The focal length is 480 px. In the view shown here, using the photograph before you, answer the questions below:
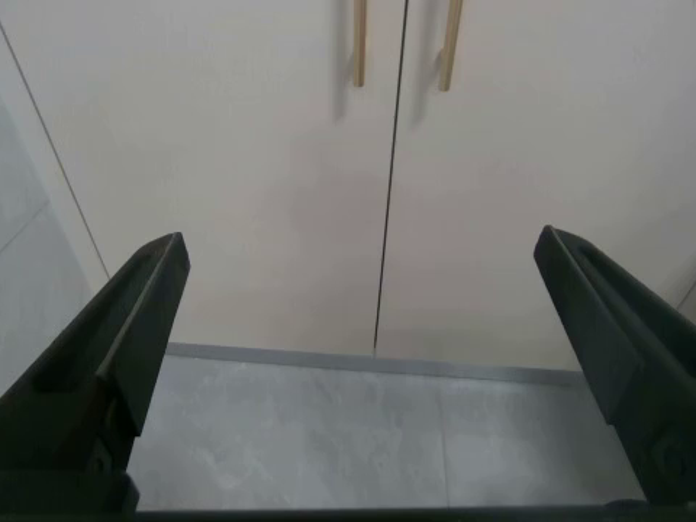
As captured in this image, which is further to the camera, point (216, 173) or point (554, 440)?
point (554, 440)

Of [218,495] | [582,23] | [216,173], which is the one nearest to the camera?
[582,23]

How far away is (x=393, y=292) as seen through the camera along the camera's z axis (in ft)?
2.259

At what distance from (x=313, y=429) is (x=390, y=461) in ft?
0.472

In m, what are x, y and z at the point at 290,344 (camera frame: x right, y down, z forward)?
(-0.098, 0.140, 0.791)

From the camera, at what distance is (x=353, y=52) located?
45.4 cm

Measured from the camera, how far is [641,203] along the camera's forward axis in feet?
1.821

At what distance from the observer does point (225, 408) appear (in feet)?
2.826

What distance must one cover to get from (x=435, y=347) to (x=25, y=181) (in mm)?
629

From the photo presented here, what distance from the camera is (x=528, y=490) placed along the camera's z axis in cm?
74.9

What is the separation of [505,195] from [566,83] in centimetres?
13.7

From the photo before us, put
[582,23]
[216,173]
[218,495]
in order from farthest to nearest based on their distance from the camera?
[218,495]
[216,173]
[582,23]

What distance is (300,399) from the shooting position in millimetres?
878

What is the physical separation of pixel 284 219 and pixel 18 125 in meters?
0.327

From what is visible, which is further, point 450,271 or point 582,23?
point 450,271

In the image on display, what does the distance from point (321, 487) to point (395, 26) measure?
0.668 metres

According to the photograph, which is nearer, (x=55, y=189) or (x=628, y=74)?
(x=628, y=74)

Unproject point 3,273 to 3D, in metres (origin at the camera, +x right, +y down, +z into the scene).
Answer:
(-0.400, 0.014, 0.523)

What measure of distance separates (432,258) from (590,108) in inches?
10.00

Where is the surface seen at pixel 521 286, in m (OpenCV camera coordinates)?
(0.241, 0.035, 0.664)

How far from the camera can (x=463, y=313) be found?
712mm

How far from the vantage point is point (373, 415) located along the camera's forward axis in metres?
0.852

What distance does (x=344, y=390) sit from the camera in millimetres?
894
